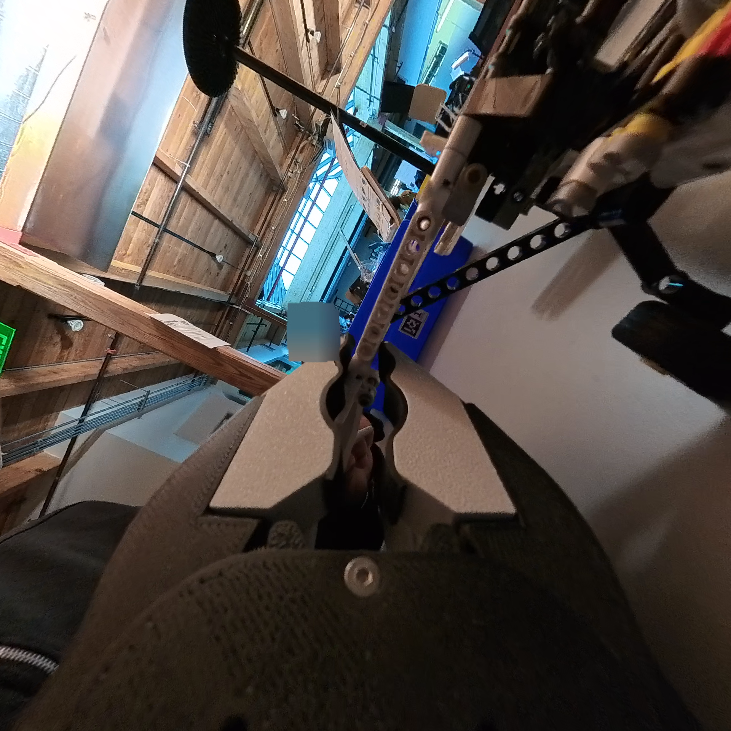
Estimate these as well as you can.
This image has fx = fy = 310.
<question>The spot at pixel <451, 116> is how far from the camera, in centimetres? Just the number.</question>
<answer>233</answer>
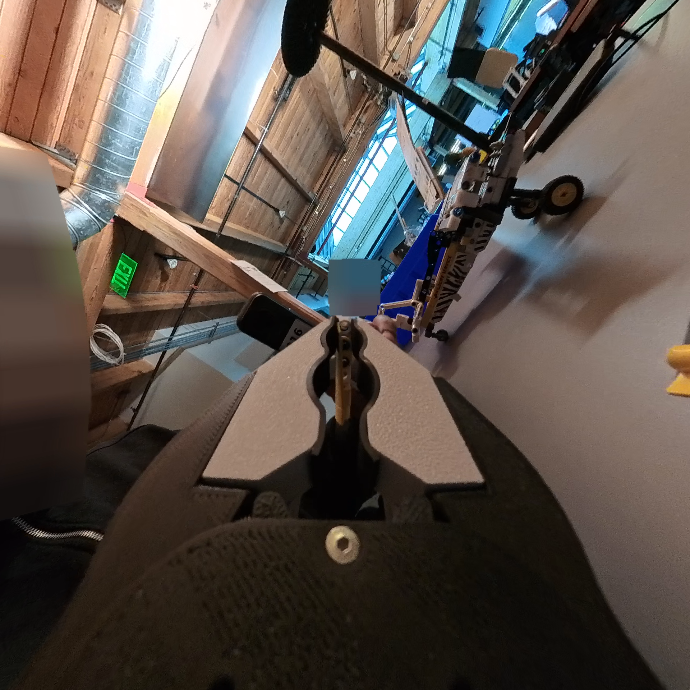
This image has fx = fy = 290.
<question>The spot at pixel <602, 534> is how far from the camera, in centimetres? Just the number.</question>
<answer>9</answer>
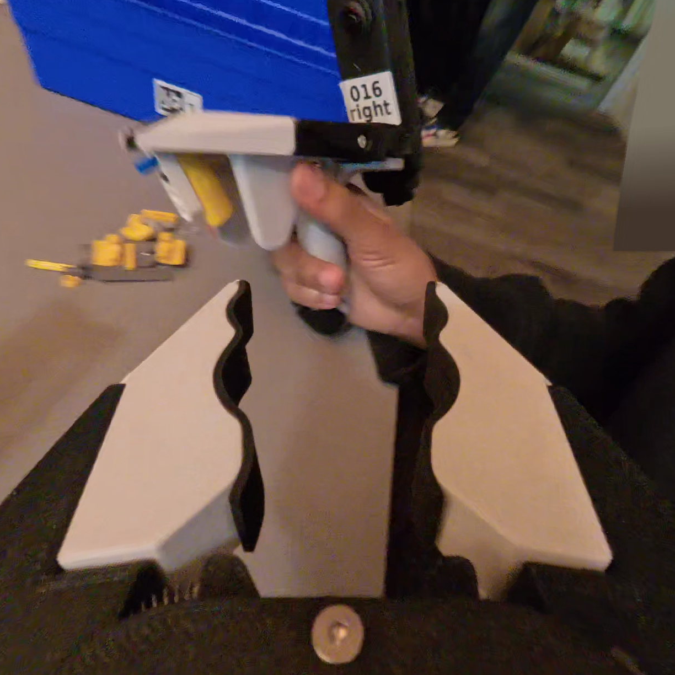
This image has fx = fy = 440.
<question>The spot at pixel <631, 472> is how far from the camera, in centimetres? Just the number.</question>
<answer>8</answer>
